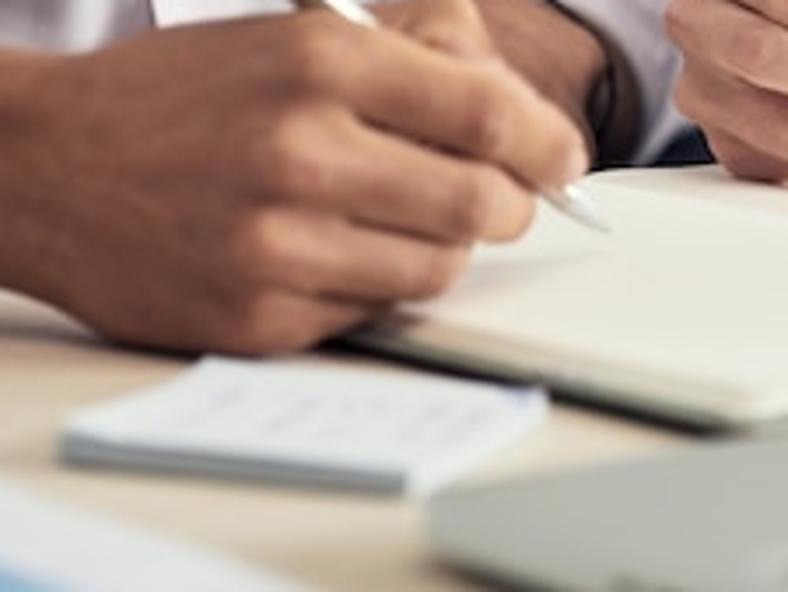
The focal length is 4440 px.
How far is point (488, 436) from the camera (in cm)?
98.9
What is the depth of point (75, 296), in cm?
107.4
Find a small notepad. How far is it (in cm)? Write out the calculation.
Location: (306, 425)
Opposite edges: (64, 432), (544, 415)
Size in pixels = sqrt((544 - 64)^2 + (432 - 415)^2) = 480 px
Physical size ≈ 10.7 cm
Depth = focal length * physical size / size in pixels = 4440 * 10.7 / 480 = 99.0 cm
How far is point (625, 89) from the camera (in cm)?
150.0
